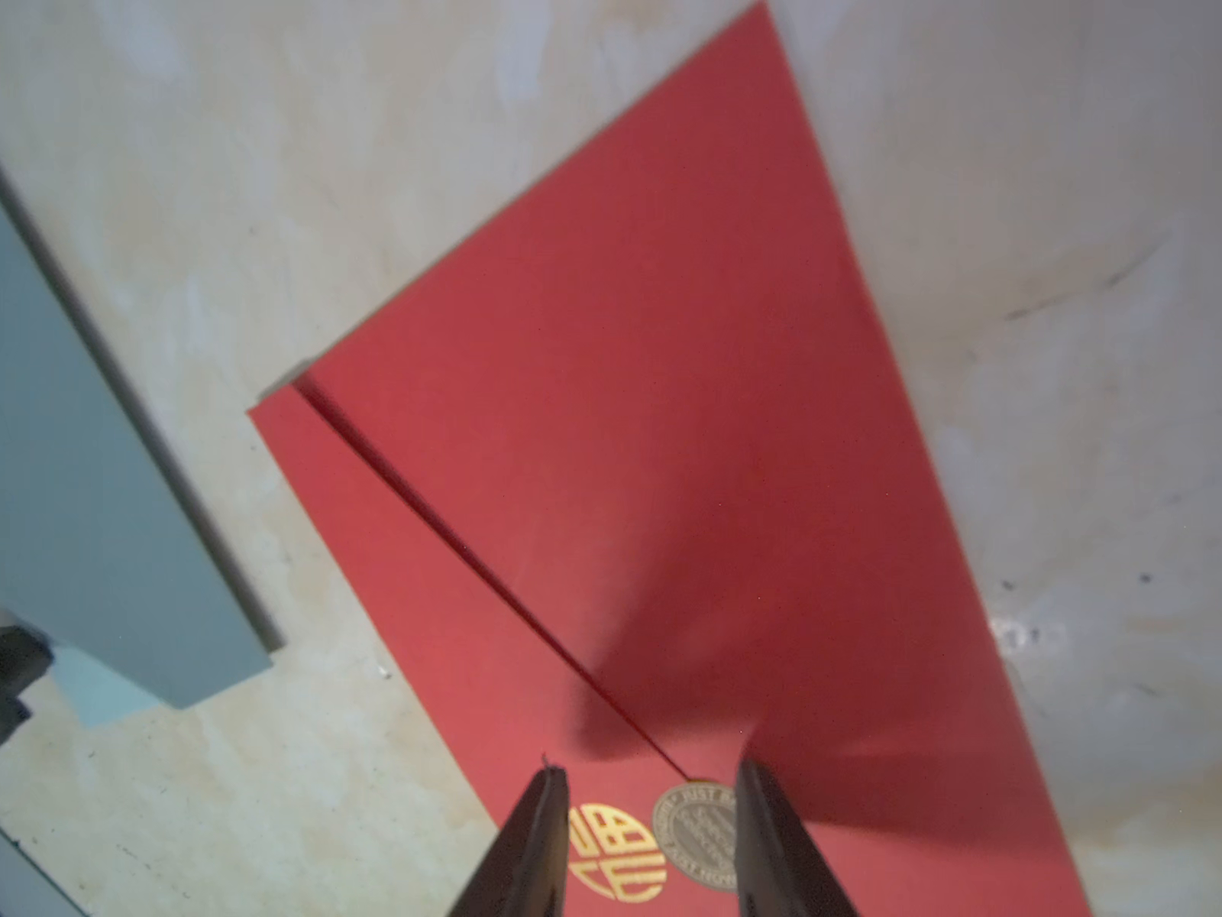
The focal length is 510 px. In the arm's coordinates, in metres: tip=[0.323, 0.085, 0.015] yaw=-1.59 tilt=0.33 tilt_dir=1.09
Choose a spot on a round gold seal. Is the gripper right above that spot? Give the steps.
Round gold seal: at (696, 833)
Where the gripper would land: (662, 768)
Offset right in the image ≈ 0.006 m
Offset up in the image ≈ -0.014 m
Image right, in the arm's axes = (cos(yaw), sin(yaw)) = (cos(-1.59), sin(-1.59)) = (-0.019, -1.000)
Image up, in the arm's axes = (-sin(yaw), cos(yaw)) = (1.000, -0.019)
Move = offset right × image right + offset up × image up = 0.006 × (-0.019, -1.000) + (-0.014) × (1.000, -0.019) = (-0.014, -0.006) m
New position = tip + move = (0.323, 0.085) + (-0.014, -0.006) = (0.309, 0.079) m
Distance to move = √((-0.014)² + (-0.006)²) = 0.015 m
Lined up (within 0.02 m)? 0.015 < 0.02, so yes
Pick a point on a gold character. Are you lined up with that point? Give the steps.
Gold character: at (613, 861)
Where the gripper would land: (662, 768)
Offset right in the image ≈ -0.011 m
Offset up in the image ≈ -0.027 m
Image right, in the arm's axes = (cos(yaw), sin(yaw)) = (cos(-1.59), sin(-1.59)) = (-0.019, -1.000)
Image up, in the arm's axes = (-sin(yaw), cos(yaw)) = (1.000, -0.019)
Move = offset right × image right + offset up × image up = -0.011 × (-0.019, -1.000) + (-0.027) × (1.000, -0.019) = (-0.027, 0.012) m
New position = tip + move = (0.323, 0.085) + (-0.027, 0.012) = (0.296, 0.097) m
Distance to move = √((-0.027)² + 0.012²) = 0.030 m
Lined up (within 0.02 m)? 0.030 ≥ 0.02, so no
